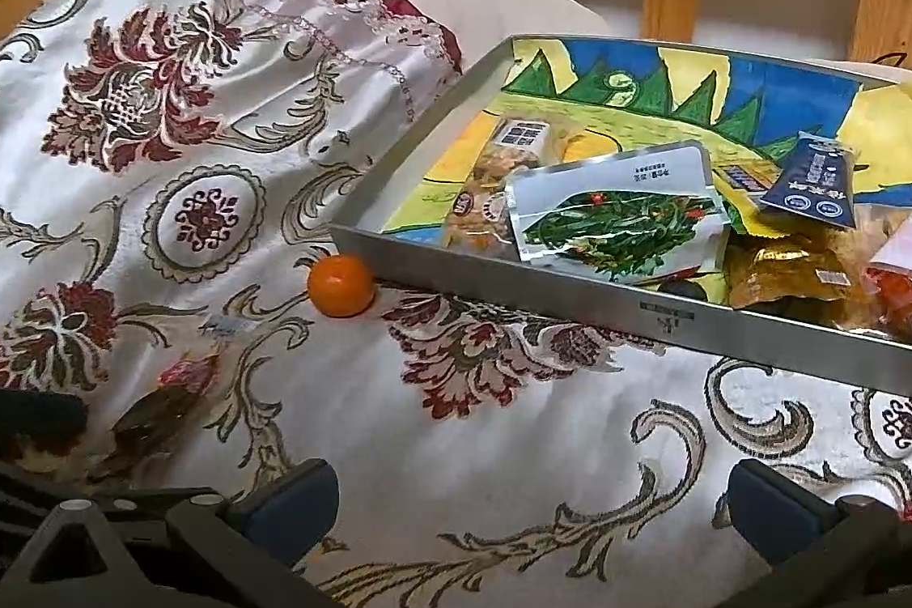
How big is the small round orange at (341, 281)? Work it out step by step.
True span ≈ 3.1 cm
Opposite edges: (341, 255), (341, 317)
Apparent span = 317 - 255 = 62 px
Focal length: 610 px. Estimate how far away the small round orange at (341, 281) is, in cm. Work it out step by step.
Distance from the camera = focal length * true span / apparent span = 610 * 3.1 / 62 = 30.5 cm
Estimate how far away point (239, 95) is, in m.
0.398
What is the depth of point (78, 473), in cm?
19.8
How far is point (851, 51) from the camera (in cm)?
43.9
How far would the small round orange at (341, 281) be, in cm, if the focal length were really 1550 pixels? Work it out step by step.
Distance from the camera = focal length * true span / apparent span = 1550 * 3.1 / 62 = 77.5 cm
